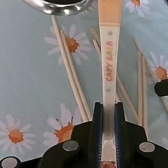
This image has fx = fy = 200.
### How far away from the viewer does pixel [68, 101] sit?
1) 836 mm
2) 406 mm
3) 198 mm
3

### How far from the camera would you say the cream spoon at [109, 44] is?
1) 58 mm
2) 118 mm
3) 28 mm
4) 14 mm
2

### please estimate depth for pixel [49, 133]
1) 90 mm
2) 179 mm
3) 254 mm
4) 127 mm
2

